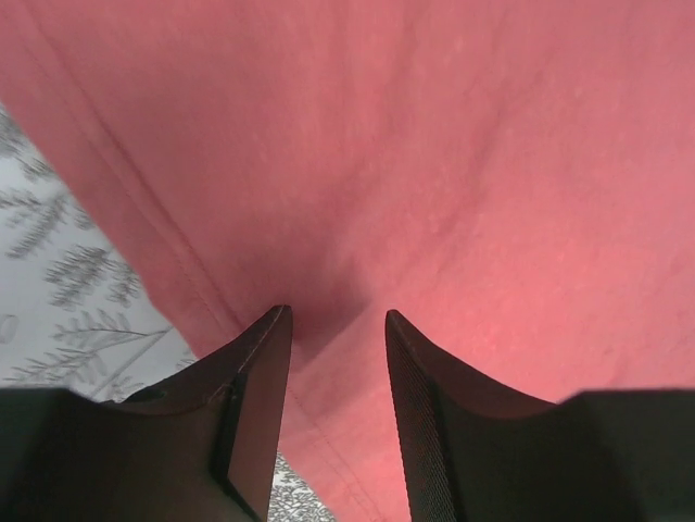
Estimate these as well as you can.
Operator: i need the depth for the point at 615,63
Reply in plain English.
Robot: Estimated at 145 millimeters.
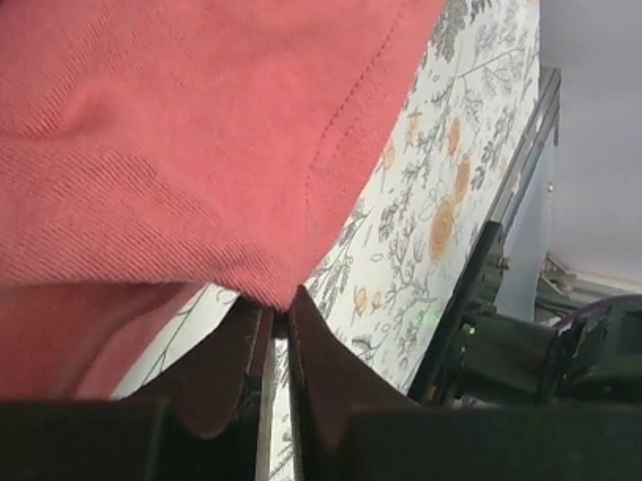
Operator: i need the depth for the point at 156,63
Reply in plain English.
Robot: Estimated at 110 millimeters.
